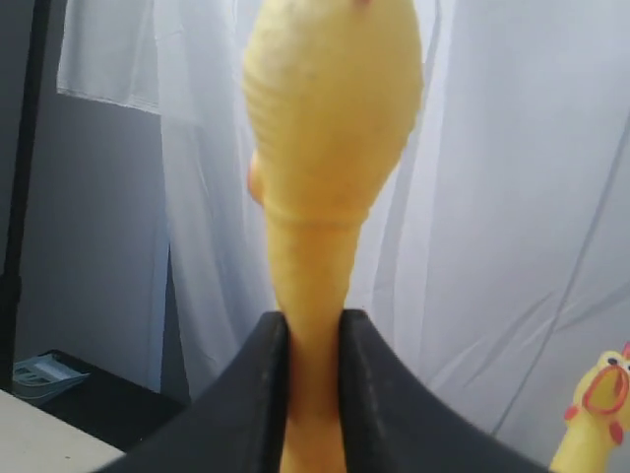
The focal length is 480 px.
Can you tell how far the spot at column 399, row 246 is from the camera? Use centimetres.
roughly 49.2 cm

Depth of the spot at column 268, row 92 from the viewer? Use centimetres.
roughly 8.6 cm

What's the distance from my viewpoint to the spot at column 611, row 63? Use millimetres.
roughly 382 mm

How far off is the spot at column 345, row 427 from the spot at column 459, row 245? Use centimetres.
roughly 37.9 cm

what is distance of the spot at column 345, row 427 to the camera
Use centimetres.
roughly 10.5 cm

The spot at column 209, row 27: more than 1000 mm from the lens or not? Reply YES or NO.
NO

